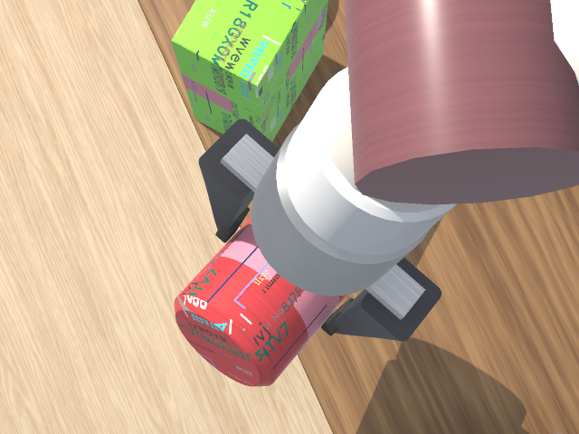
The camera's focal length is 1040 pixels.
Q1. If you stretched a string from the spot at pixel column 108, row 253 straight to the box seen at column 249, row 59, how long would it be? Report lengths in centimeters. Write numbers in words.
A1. one hundred three centimetres

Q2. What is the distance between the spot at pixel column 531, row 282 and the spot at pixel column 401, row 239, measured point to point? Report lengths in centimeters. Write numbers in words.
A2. thirty-seven centimetres

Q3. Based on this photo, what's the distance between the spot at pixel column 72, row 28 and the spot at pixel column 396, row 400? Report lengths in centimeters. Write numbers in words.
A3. one hundred eleven centimetres

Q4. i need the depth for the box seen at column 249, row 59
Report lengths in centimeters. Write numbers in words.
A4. sixty-four centimetres

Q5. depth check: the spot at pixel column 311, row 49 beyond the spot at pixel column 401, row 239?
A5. yes

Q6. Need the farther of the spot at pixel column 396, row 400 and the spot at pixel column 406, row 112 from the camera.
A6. the spot at pixel column 396, row 400

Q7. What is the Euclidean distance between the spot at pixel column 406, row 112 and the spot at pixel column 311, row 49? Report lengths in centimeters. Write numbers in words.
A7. forty-three centimetres

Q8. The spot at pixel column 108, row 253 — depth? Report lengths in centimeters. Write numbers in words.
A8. one hundred sixty-two centimetres

